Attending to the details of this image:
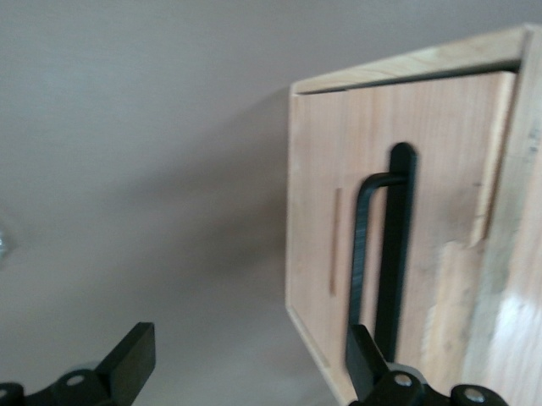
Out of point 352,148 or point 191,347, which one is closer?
point 352,148

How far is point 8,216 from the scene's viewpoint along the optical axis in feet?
1.22

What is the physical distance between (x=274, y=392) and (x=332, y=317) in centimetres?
32.3

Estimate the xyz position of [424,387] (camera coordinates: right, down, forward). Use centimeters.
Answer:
(4.6, 5.5, 9.9)

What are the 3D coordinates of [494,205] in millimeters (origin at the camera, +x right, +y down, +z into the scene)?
(106, -1, 156)

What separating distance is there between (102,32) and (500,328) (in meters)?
0.43

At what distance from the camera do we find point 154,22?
0.36 meters

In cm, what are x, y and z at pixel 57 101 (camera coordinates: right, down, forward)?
(-23.6, -11.6, 35.6)

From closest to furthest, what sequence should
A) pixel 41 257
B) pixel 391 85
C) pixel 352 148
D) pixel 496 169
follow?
pixel 496 169, pixel 391 85, pixel 352 148, pixel 41 257

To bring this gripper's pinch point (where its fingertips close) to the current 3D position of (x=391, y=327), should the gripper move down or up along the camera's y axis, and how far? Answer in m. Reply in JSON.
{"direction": "down", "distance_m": 0.030}

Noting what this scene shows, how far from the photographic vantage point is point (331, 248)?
1.107ft

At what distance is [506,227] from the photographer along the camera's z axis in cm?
15.4

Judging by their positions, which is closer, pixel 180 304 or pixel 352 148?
pixel 352 148

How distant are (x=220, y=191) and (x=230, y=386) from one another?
0.34 metres

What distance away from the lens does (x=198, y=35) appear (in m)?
0.38

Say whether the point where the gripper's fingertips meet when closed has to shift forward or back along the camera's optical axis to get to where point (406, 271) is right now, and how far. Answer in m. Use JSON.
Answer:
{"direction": "forward", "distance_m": 0.054}

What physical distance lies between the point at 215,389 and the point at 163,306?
0.604 feet

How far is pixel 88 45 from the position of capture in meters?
0.35

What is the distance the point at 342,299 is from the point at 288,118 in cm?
25.1

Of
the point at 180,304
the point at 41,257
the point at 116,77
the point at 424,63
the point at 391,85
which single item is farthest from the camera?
the point at 180,304

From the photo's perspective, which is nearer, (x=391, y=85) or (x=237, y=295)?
(x=391, y=85)

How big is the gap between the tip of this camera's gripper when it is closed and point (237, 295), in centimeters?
34.7

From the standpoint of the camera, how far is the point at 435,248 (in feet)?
0.62

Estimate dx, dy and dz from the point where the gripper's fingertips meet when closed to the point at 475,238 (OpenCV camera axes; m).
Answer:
(0.114, -0.037, 0.000)

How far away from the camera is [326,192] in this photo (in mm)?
340

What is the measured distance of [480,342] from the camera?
17.1cm

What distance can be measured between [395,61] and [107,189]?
34.5cm
